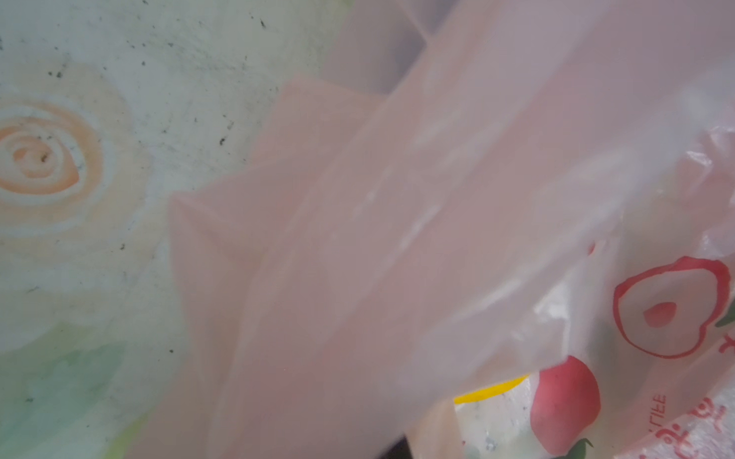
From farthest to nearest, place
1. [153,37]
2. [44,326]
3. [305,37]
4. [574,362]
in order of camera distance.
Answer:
[574,362] > [305,37] > [153,37] > [44,326]

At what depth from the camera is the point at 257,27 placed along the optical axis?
0.504 feet

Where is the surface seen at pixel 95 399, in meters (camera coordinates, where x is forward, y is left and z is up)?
(0.120, 0.094, -0.055)

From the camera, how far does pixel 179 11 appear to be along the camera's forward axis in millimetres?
142

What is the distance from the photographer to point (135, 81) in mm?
133

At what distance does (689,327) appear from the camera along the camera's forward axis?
185 millimetres

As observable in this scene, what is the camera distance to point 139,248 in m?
0.128

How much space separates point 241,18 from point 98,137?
0.076 m

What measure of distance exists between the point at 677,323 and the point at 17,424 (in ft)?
0.991

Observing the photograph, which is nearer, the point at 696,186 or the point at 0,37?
the point at 0,37

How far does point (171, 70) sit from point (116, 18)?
1.00 inches

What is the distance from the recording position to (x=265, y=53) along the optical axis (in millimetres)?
154

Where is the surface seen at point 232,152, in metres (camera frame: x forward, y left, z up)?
(0.144, 0.058, 0.031)

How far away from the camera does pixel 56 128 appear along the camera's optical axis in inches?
4.81

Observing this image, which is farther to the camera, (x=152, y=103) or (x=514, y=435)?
(x=514, y=435)

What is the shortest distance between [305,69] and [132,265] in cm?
10.7

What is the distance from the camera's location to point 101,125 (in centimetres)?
12.7

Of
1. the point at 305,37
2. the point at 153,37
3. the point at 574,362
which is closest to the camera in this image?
the point at 153,37

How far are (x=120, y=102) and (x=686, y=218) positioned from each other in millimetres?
290

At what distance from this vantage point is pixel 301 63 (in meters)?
0.160

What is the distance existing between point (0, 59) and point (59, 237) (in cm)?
6.1

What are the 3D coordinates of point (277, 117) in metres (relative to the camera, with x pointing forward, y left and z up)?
(0.153, 0.041, 0.048)
